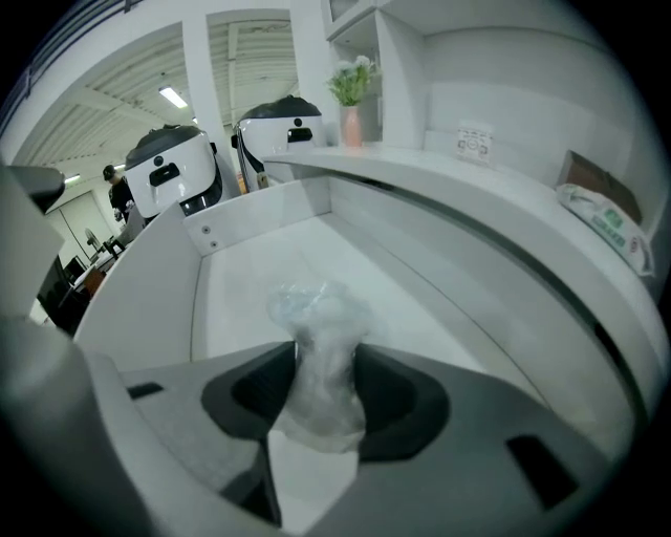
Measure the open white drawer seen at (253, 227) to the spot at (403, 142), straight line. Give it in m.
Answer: Somewhere around 0.571 m.
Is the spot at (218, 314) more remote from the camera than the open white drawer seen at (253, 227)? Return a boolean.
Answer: False
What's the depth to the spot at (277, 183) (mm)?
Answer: The camera is 429 mm from the spot at (277, 183).
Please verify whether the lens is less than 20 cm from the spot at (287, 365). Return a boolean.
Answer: True
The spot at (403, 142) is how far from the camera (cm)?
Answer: Looks like 44.1 cm.
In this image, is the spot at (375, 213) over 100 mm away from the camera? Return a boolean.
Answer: True
